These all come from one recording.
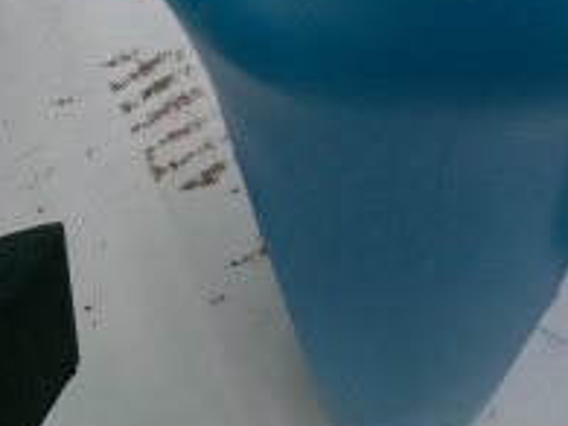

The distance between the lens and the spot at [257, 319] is 19.2 centimeters.
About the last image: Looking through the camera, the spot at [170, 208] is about 21.3 centimeters away.
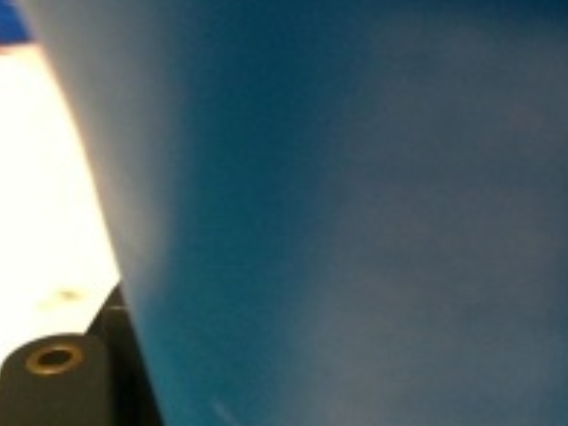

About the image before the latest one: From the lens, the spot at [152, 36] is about 25.0 centimeters away.
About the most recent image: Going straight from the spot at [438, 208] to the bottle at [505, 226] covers 0.5 centimeters.
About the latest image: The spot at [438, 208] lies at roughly 4.5 centimeters from the camera.
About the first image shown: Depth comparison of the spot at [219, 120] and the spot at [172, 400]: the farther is the spot at [219, 120].
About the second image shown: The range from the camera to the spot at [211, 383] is 6.4 centimeters.
